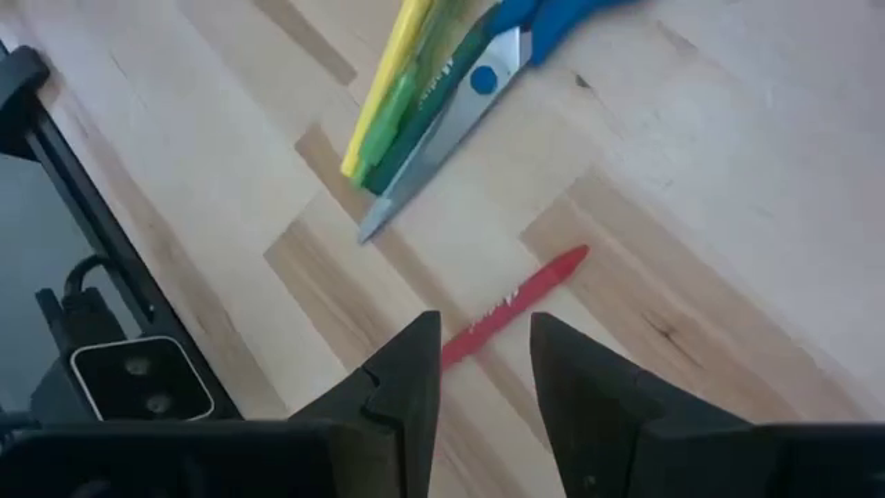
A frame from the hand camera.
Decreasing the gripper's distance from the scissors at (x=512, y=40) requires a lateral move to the right.
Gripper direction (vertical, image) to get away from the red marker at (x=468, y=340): up.
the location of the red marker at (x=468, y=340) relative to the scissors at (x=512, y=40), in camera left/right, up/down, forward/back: 1.7 cm to the left, 11.2 cm down and 0.1 cm back
